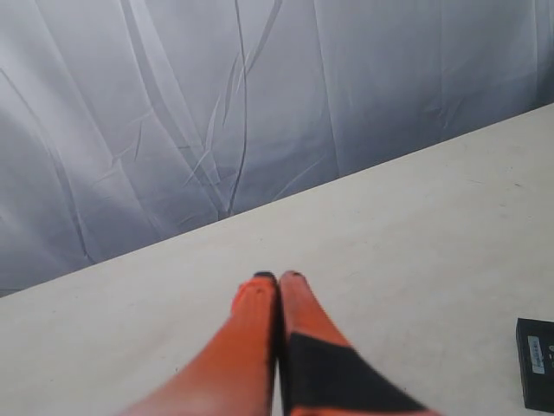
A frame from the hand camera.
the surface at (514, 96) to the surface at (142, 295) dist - 0.875 m
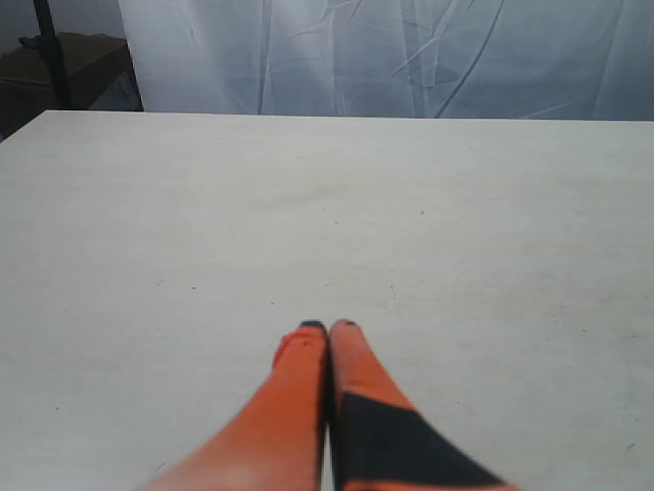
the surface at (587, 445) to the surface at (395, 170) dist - 0.330 m
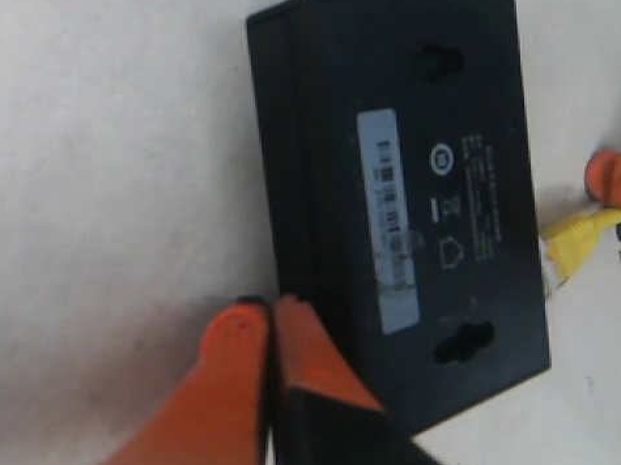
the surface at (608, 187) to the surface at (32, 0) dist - 0.169 m
